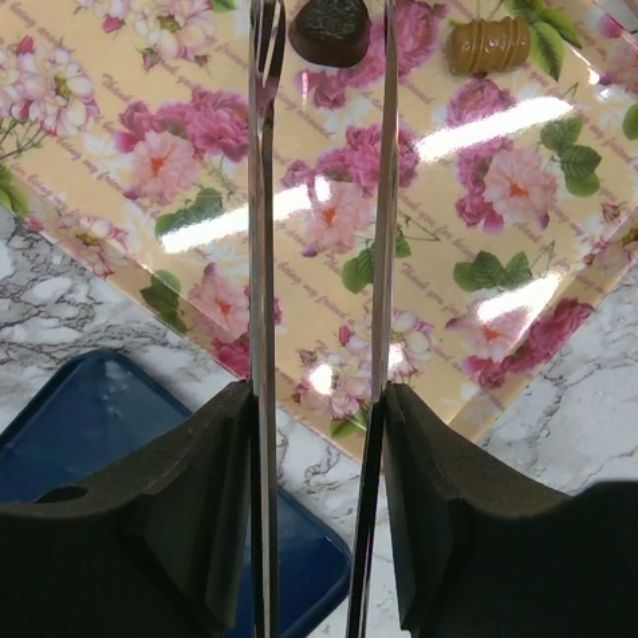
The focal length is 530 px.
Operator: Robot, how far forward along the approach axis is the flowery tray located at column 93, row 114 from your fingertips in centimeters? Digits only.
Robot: 14.2
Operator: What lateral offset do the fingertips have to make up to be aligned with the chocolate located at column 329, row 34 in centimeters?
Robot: right 0.1
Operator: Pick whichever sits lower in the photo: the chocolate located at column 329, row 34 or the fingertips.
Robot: the fingertips
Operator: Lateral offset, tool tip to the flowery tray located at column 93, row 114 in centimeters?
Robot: left 10.5
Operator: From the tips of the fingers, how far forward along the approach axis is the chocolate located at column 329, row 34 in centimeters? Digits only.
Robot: 14.1
